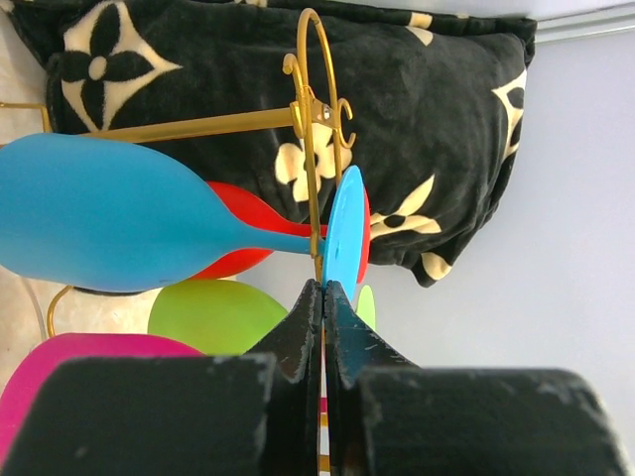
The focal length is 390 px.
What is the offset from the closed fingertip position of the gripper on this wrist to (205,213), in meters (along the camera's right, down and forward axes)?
(-0.054, -0.030, 0.026)

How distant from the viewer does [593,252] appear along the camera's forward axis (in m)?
0.64

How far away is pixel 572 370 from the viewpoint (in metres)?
0.69

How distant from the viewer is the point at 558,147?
2.058 feet

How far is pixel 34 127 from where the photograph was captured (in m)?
0.39

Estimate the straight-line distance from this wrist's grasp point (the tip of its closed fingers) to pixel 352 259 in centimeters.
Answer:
4.4

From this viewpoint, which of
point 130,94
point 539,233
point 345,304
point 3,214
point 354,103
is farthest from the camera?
point 539,233

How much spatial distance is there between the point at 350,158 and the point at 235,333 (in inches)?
10.62

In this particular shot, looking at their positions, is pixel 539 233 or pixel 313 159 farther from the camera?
pixel 539 233

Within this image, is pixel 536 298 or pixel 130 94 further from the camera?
pixel 536 298

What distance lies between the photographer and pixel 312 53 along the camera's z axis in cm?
44.3

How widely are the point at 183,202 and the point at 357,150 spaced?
333 mm

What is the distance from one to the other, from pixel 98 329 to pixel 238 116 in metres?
0.37

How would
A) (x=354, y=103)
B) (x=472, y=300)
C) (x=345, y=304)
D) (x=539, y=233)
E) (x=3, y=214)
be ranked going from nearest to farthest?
(x=345, y=304), (x=3, y=214), (x=354, y=103), (x=539, y=233), (x=472, y=300)

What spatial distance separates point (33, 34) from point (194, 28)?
0.16 metres

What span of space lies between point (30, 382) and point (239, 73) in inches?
13.36

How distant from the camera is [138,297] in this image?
0.53m

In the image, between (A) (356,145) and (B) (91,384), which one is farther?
(A) (356,145)

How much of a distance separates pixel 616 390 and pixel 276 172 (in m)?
0.71

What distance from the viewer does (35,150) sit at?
0.17 m

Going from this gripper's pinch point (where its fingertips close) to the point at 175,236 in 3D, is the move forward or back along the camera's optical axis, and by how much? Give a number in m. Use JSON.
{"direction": "forward", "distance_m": 0.023}

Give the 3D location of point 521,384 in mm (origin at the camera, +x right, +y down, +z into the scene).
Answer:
(17, 12, 32)

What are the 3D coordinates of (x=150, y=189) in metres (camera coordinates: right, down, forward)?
(-0.075, -0.021, 0.169)

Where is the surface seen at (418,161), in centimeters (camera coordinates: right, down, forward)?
(12.6, -10.2, 51.1)

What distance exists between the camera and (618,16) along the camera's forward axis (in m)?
0.57

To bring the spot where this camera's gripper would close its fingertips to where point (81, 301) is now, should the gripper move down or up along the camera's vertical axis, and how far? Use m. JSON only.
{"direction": "down", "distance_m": 0.053}

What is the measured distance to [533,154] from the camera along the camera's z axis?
63.9 centimetres
